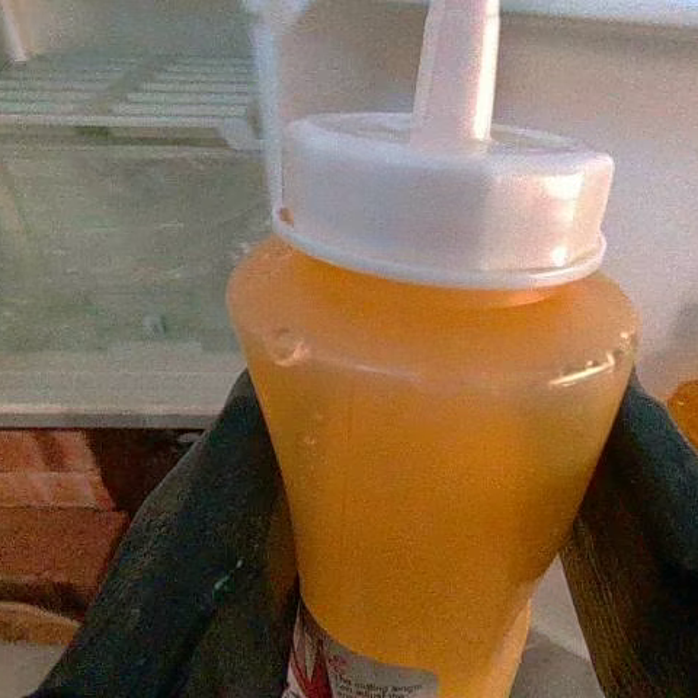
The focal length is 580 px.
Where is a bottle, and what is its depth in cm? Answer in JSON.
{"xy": [436, 338], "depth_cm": 5.7}
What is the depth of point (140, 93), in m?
0.498
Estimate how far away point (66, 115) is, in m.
0.463
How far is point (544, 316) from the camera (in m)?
0.062
